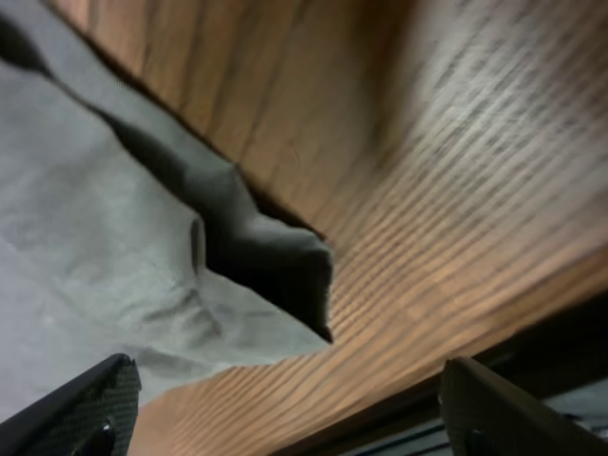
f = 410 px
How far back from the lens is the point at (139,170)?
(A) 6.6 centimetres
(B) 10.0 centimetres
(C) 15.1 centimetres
B
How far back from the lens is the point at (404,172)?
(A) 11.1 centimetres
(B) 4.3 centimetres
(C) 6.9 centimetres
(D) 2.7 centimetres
A
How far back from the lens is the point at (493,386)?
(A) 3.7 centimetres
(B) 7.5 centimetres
B
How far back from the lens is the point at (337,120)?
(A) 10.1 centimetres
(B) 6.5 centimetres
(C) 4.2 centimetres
A
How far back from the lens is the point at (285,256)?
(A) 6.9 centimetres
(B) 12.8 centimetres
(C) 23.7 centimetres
B
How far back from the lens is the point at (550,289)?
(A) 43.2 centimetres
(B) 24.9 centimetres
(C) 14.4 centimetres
C
